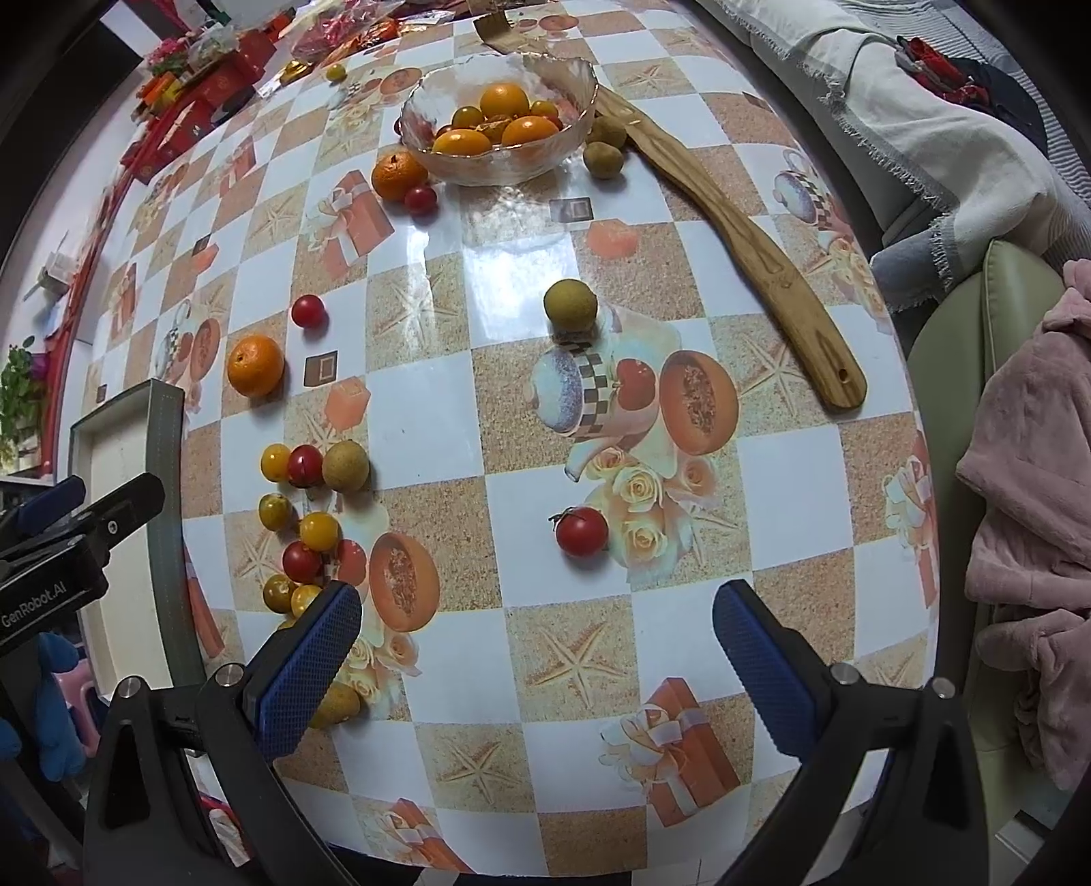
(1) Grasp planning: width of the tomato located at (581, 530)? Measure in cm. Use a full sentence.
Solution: A grasp on the tomato located at (581, 530) requires a jaw opening of about 2.3 cm.
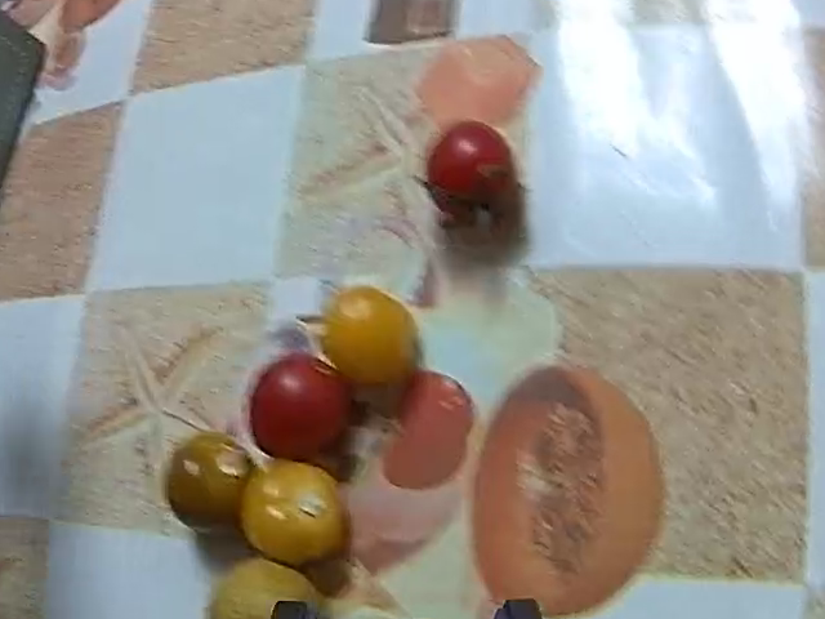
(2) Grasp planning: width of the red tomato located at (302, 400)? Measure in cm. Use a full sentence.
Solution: A grasp on the red tomato located at (302, 400) requires a jaw opening of about 2.2 cm.
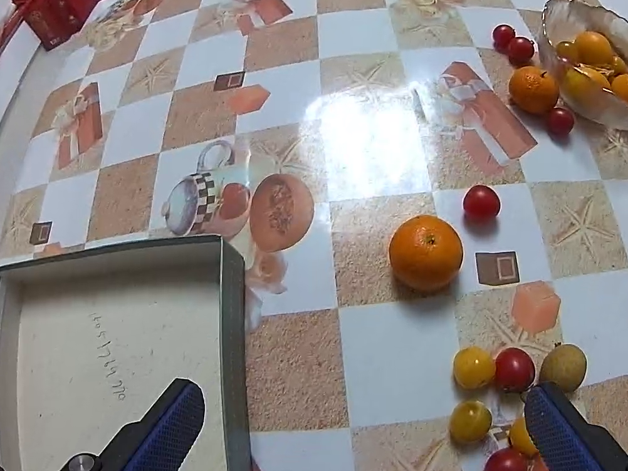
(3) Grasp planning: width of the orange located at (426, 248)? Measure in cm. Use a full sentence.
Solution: A grasp on the orange located at (426, 248) requires a jaw opening of about 3.8 cm.
